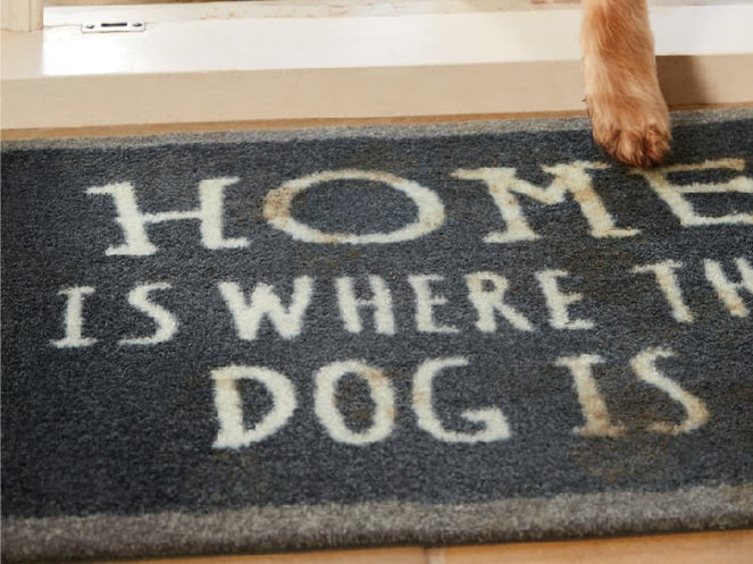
the metal latch near (114, 26) depth from viewpoint = 1.6 m
camera-to-point (207, 456) distance = 1.2 m
farther target (point (156, 327), point (643, 50)) = point (643, 50)
camera depth of point (302, 183) = 1.4 m
direct distance the metal latch near (114, 26)–point (156, 327) = 0.4 m
real distance point (207, 456) to point (302, 183) = 0.3 m
